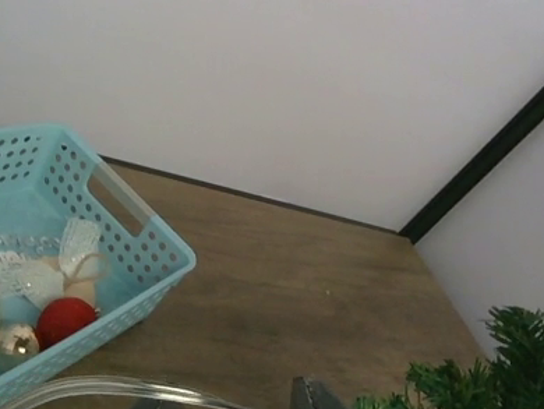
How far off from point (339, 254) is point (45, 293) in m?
0.497

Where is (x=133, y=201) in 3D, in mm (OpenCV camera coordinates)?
(-132, -3, 512)

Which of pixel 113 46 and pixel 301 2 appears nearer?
pixel 113 46

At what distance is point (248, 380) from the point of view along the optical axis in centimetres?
55.1

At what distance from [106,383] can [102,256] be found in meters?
0.118

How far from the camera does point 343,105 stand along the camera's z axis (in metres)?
0.813

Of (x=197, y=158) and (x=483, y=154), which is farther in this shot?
(x=483, y=154)

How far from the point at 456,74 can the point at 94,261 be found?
61.9 centimetres

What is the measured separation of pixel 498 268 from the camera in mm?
956

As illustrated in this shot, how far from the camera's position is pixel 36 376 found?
1.225 ft

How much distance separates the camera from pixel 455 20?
2.536 ft

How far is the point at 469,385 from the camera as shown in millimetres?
301

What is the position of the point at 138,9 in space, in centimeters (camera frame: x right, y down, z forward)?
(-14.9, -21.7, 60.2)

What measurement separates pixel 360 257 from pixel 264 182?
0.195 meters

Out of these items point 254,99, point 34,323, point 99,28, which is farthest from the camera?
point 254,99

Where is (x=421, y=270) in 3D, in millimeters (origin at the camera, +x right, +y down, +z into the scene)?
(262, 115, 978)

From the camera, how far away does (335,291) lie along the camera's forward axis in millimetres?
768

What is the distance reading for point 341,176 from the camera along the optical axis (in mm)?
921

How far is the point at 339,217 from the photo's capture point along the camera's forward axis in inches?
39.37

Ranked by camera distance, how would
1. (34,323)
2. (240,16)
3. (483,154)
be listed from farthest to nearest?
1. (483,154)
2. (240,16)
3. (34,323)

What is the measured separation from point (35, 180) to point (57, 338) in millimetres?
213

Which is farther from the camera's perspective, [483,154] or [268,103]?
[483,154]

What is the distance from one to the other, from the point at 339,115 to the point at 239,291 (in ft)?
1.065
